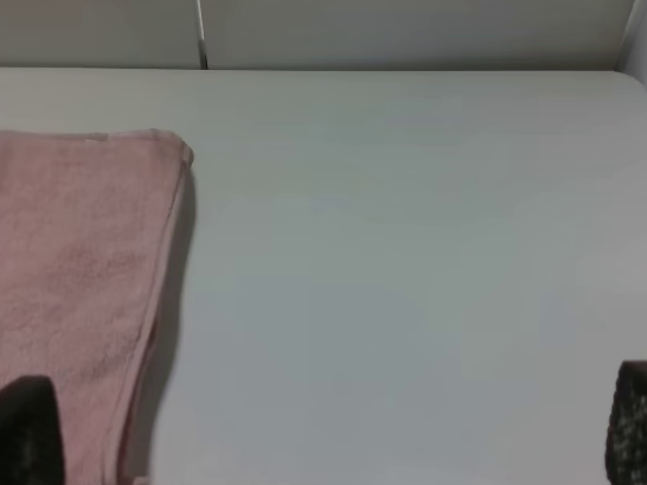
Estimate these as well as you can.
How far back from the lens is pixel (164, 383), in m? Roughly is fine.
The camera is 0.43 m from pixel (164, 383).
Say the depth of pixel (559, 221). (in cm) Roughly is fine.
54 cm or so.
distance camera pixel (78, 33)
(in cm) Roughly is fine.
Pixel (78, 33) sits about 64 cm away.
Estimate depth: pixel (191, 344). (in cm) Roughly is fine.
Looks like 45 cm.
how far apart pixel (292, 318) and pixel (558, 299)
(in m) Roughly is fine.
Around 0.18 m, point to point.
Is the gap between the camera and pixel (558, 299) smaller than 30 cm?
Nope
